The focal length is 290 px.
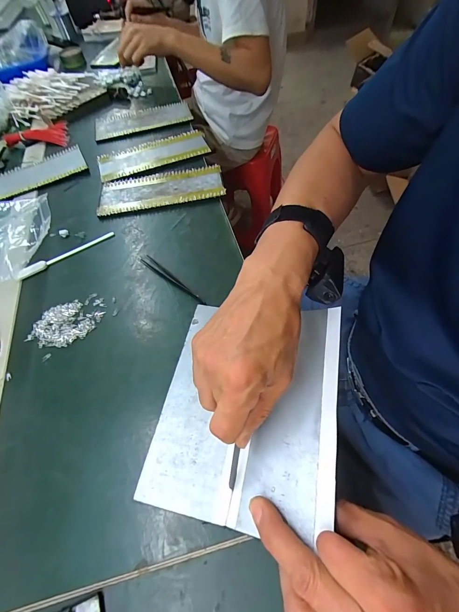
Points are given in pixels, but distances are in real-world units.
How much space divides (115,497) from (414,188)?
383mm

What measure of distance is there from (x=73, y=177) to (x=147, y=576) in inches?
21.85

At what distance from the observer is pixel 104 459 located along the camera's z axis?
26.9 centimetres

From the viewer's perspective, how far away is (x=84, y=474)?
263 mm

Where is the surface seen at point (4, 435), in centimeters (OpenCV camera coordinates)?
(-22.2, 12.9, 29.0)

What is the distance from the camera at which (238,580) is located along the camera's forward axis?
0.717 feet

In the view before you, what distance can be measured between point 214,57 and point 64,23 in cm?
52.2

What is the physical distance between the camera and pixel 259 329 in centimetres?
21.9

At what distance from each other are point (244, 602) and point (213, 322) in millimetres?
204

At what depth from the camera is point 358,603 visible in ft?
0.535

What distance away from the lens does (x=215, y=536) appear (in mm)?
233

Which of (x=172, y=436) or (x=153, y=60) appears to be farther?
(x=153, y=60)

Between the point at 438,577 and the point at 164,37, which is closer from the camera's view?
the point at 438,577

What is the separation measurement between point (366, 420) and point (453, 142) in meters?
0.349

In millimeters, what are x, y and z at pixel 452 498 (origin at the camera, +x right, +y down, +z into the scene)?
(250, 216, 329)

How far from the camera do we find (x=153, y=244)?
1.366ft

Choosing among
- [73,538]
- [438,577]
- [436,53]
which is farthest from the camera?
[73,538]

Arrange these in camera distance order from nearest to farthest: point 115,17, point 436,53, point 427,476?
point 436,53 < point 427,476 < point 115,17

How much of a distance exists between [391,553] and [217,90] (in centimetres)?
103.9

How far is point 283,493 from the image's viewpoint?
227 millimetres

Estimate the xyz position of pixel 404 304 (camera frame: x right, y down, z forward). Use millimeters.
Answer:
(184, -2, 309)

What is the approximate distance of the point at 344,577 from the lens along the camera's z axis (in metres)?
0.171

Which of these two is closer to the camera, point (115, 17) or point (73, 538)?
point (73, 538)
